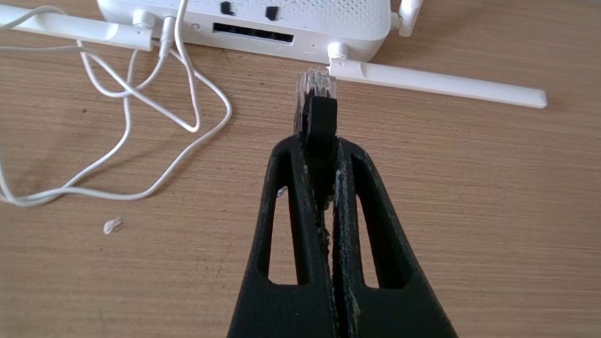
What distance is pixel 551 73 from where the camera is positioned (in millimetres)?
393

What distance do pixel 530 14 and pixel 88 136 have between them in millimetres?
392

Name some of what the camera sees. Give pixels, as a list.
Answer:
- ethernet cable (315, 83)

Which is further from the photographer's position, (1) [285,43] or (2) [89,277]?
(1) [285,43]

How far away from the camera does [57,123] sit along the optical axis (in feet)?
0.938

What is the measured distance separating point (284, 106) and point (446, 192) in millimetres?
131

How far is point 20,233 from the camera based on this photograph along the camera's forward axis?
0.833 feet

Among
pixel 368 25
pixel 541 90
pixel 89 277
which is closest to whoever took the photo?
pixel 89 277

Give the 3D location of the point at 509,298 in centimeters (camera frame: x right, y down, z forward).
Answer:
(13.7, 8.6, 30.2)

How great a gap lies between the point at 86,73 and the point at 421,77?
0.802 ft

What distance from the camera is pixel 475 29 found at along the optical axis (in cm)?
39.5

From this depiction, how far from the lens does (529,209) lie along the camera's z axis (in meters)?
0.333

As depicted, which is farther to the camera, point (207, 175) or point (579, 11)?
point (579, 11)

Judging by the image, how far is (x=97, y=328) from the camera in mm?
242

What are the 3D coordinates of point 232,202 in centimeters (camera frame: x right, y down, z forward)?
(-4.5, 2.2, 28.8)

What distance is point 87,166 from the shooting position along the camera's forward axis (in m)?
0.279

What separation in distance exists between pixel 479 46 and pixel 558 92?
7.6cm

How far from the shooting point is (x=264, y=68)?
334 millimetres
